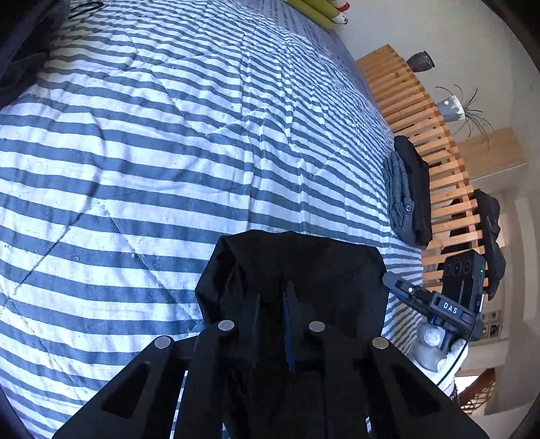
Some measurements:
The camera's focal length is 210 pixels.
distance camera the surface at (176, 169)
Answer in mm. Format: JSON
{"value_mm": 135}

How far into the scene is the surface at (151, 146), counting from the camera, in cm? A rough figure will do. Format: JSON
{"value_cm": 12}

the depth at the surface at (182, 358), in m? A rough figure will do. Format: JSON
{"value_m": 0.06}

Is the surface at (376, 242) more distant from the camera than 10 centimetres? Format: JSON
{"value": true}

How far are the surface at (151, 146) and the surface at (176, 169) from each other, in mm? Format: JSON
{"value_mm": 27}

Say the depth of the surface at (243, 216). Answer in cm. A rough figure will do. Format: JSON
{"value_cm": 16}

